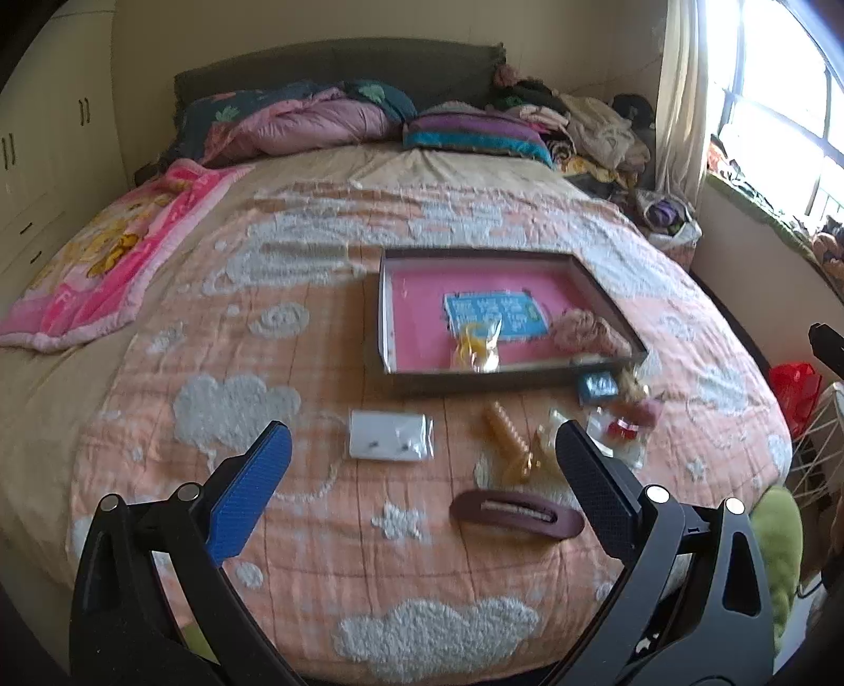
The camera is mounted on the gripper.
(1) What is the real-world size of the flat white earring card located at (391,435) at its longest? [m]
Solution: 0.073 m
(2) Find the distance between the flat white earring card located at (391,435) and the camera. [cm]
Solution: 26.2 cm
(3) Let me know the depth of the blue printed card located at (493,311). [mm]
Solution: 399 mm
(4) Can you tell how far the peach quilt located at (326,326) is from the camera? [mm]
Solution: 368 mm
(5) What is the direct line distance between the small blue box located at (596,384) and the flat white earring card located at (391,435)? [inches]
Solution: 8.3 in
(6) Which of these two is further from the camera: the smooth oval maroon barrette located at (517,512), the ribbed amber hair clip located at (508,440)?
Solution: the ribbed amber hair clip
